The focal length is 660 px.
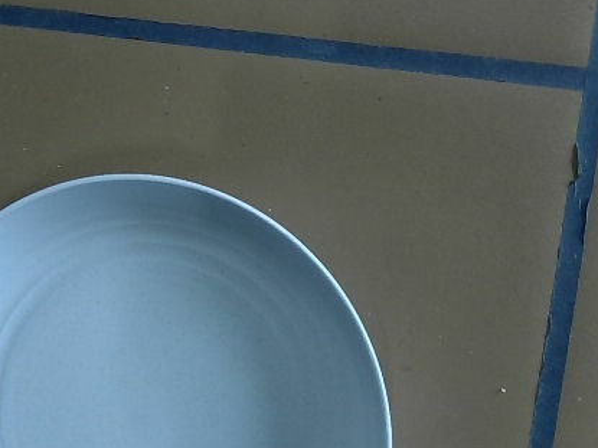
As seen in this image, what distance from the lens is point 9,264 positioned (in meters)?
0.30

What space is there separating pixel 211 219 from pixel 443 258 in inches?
4.18

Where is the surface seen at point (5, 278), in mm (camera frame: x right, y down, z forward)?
(-134, 25, 301)

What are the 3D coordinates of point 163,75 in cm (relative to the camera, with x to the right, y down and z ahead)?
(-6.4, -7.1, 31.3)

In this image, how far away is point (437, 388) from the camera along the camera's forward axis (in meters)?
0.30

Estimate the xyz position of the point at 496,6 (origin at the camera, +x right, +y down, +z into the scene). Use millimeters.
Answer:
(88, -97, 296)

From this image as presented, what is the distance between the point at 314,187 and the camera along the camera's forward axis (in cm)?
30.8

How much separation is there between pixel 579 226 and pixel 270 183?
0.14 meters

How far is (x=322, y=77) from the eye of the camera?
0.31 metres

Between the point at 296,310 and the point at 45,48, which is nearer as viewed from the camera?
the point at 296,310

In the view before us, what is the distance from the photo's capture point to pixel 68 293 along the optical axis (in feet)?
1.01

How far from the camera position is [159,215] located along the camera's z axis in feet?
0.98

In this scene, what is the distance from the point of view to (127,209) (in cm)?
29.9

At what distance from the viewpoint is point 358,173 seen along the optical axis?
0.30 meters

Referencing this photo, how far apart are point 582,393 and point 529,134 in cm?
11.8

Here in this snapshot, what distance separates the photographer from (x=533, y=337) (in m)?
0.30

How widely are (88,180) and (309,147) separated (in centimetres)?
10.0

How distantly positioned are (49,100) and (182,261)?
104mm

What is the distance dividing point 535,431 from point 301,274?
0.13 metres
